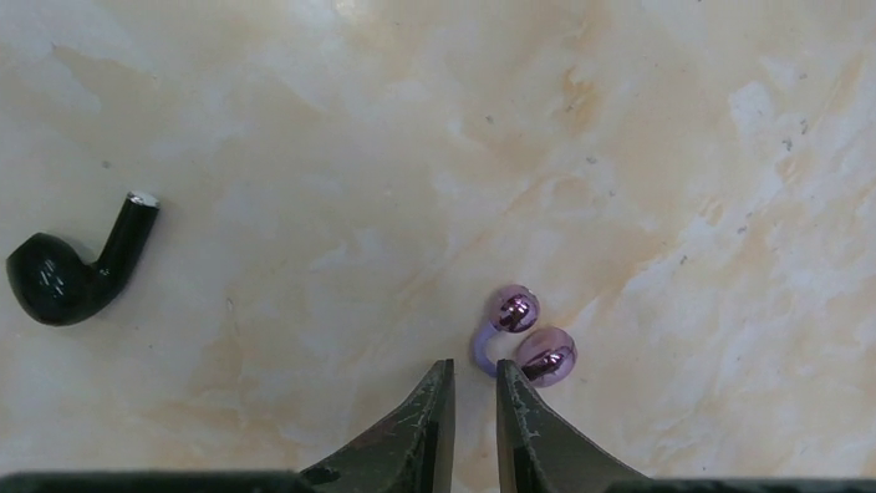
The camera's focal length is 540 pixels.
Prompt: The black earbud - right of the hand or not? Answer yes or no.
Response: No

